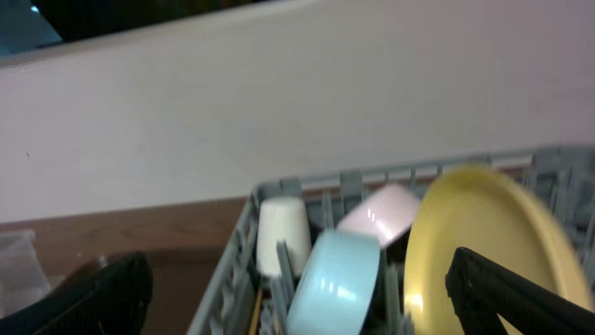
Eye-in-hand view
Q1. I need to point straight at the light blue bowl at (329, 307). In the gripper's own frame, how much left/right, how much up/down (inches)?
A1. It's 1.0 in to the right and 4.7 in down.

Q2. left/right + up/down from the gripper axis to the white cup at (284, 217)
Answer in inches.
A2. In the gripper's frame, pointing the fingers straight at the white cup at (284, 217) calls for a shift of 0.6 in to the left and 5.2 in down.

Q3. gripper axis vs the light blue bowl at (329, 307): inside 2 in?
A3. no

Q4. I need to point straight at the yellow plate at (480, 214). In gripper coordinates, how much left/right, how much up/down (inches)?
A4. To line the gripper up with the yellow plate at (480, 214) in its own frame, it should move 5.4 in to the right and 2.1 in down.

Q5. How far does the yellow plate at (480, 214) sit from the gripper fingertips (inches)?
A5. 7.4 in in a straight line.

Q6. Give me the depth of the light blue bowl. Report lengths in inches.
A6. 8.8 in.

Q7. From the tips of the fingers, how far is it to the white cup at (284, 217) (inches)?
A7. I'd put it at 10.4 in.

